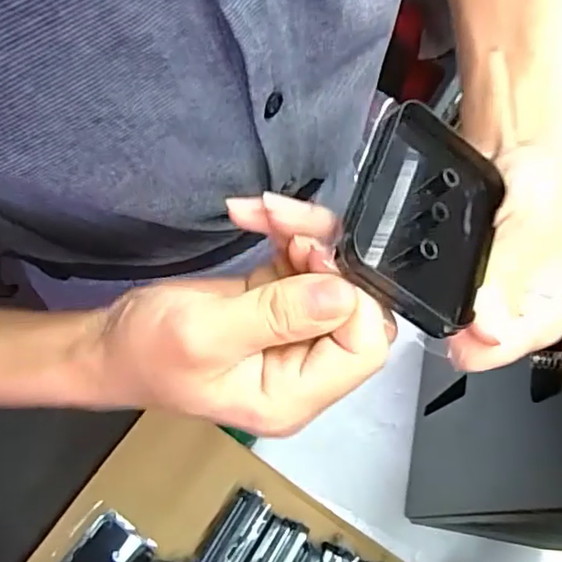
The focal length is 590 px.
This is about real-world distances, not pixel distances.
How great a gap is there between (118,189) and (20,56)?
65 mm

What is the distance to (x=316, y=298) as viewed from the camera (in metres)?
0.21

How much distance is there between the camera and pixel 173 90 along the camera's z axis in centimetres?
23.0

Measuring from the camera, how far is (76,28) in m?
0.19

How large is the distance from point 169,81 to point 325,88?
0.10 metres

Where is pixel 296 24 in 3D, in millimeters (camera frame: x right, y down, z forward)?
(5, -97, 251)

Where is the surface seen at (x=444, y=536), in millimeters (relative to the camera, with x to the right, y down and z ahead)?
(156, 251, 543)

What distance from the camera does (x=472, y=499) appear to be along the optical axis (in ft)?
1.58

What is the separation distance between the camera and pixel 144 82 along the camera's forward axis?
219mm

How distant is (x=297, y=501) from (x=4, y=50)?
0.47 meters

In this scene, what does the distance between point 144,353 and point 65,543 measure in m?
0.38

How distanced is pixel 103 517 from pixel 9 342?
318 mm

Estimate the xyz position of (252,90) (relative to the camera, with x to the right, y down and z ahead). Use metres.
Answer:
(-0.012, -0.074, 0.255)

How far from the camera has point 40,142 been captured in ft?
0.69

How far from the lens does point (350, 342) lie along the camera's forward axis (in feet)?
0.70

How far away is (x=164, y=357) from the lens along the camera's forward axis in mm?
218

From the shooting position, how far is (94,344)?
0.24m
